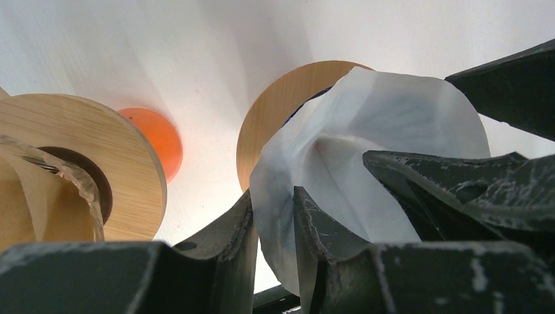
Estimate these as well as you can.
Prompt: how far away is point (192, 173) from the camera in this shot
Roughly is fine.
Response: 316 millimeters

Prompt: In terms of depth, which comes first from the camera: point (227, 91) or point (55, 233)?
Response: Point (55, 233)

Prompt: Which would the camera see as farther away: point (472, 163) or point (214, 166)?
Response: Point (214, 166)

Prompt: Point (281, 180) — depth? Roughly is fine.
Response: 127 millimeters

Prompt: How much distance separates the camera from point (542, 40)? Roughly is fine.
Response: 330 millimeters

Prompt: What is the distance between point (281, 180) and point (542, 40), measured point to point? Roughly is fine.
Response: 400 millimeters

